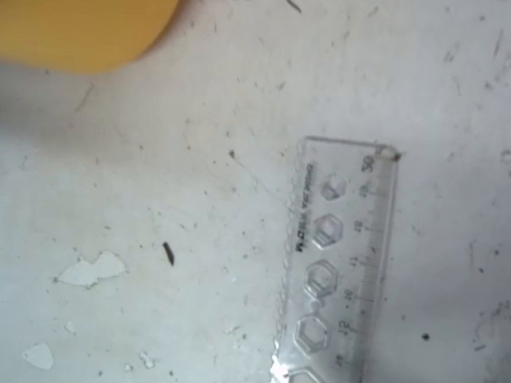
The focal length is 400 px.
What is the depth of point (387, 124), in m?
0.12
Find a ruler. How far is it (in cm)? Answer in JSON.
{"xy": [347, 172], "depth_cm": 12.5}
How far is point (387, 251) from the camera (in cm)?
12.2
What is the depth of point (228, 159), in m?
0.14
